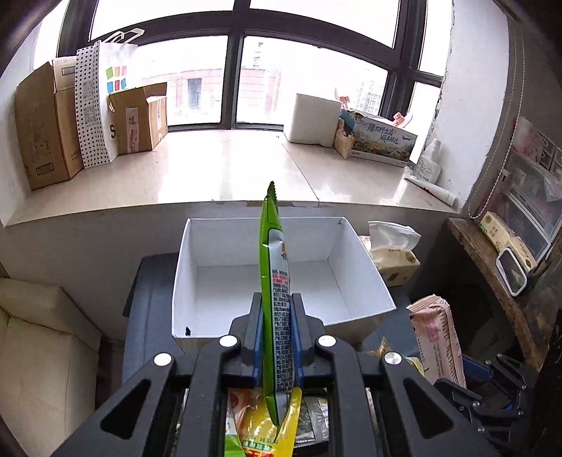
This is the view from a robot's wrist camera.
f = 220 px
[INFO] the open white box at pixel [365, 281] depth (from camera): 0.331 meters
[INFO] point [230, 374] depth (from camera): 0.064 meters
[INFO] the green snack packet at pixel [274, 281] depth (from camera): 0.112 meters
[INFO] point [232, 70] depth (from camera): 0.600 meters
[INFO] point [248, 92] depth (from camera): 0.699 meters
